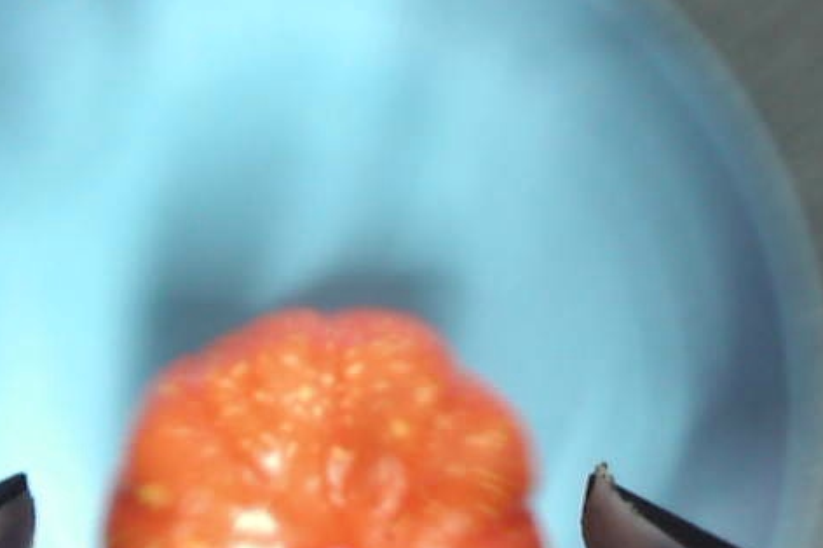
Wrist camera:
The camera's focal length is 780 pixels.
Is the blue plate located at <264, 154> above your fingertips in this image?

Yes.

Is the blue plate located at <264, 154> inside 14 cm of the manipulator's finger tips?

Yes.

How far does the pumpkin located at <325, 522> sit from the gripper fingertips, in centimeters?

Approximately 0.7 cm.

